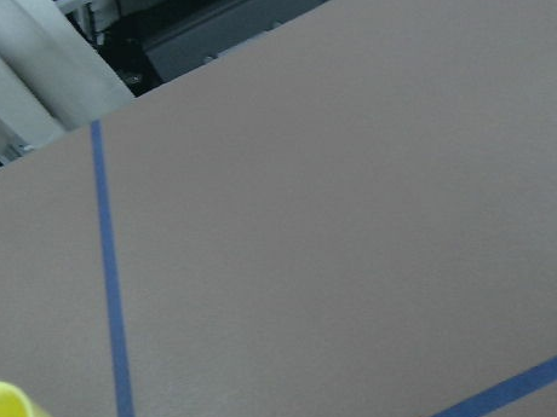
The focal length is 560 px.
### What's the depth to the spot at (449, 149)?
approx. 365 millimeters

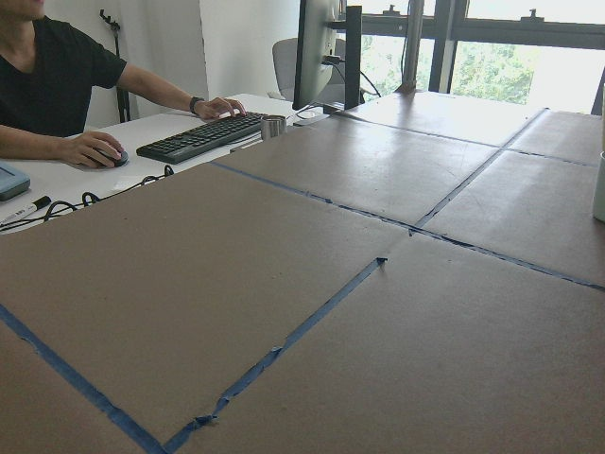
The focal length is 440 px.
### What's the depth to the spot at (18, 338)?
approx. 395 millimeters

